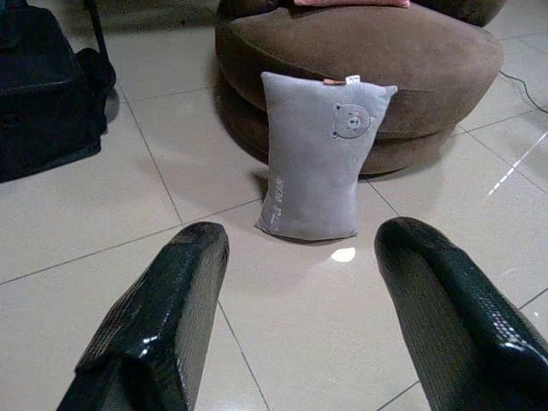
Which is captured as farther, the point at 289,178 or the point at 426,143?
the point at 426,143

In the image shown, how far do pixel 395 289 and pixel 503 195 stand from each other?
122.3cm

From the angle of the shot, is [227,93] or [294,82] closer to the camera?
[294,82]

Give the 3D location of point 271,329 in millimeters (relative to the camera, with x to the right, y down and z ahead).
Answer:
(-12, 268, 758)

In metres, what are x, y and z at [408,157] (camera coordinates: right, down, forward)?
(0.383, -0.136, 1.020)

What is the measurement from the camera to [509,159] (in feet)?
4.04

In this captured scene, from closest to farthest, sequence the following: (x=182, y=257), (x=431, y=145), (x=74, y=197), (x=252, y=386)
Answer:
(x=182, y=257) → (x=252, y=386) → (x=74, y=197) → (x=431, y=145)

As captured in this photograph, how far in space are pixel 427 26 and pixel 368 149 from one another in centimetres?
39.1

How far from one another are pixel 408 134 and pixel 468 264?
36.24 inches

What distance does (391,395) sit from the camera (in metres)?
0.70

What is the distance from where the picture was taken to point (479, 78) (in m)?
0.87

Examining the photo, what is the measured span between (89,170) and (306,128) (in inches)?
24.92

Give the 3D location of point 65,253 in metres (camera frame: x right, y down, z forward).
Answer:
(-0.491, 0.112, 0.816)

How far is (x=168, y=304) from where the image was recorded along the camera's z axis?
0.06 meters

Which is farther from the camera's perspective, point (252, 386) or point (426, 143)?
point (426, 143)

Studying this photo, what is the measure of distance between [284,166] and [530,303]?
27.63 inches

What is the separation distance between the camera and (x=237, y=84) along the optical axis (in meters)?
0.94

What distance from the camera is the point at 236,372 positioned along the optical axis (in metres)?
0.70

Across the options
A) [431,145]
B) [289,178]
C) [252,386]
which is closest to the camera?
[252,386]

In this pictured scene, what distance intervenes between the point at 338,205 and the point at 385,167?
278 millimetres

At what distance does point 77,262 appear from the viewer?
80.5cm

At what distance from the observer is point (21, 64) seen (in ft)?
2.85

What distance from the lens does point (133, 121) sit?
112.9 centimetres
